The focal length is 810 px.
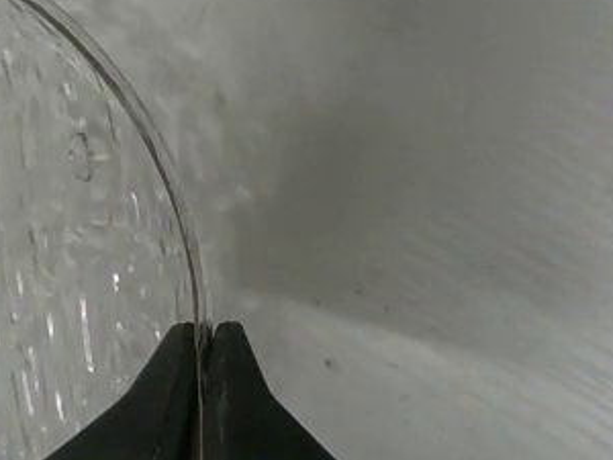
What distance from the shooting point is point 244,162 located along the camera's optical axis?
0.494 feet

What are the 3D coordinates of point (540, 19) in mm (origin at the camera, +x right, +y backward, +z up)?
(35, -126, 32)

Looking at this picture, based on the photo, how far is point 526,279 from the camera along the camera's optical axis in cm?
14.3

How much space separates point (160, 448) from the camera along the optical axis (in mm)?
86

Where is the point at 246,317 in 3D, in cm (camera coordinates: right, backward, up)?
(-1.2, -16.3, -1.8)

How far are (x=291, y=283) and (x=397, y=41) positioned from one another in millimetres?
51

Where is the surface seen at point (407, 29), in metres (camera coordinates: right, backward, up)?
(0.016, -0.133, 0.032)

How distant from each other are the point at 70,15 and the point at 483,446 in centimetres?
11.4

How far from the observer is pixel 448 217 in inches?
5.61

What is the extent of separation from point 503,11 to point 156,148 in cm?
6.7

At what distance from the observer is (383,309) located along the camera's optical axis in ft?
0.503

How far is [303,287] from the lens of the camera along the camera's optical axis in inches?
6.17

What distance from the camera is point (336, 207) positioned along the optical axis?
148 mm

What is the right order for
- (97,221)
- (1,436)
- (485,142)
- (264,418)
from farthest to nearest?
(1,436), (97,221), (485,142), (264,418)

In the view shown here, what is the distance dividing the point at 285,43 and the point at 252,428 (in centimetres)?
7.2

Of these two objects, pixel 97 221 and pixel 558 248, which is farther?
pixel 97 221

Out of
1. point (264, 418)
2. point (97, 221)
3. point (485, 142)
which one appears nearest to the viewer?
point (264, 418)

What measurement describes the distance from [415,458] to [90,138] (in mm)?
91

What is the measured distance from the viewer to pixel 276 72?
14.2cm

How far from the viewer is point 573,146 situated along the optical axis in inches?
5.19

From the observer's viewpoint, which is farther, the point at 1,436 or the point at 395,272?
the point at 1,436

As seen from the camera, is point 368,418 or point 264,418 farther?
point 368,418

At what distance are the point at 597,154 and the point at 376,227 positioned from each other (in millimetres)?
39
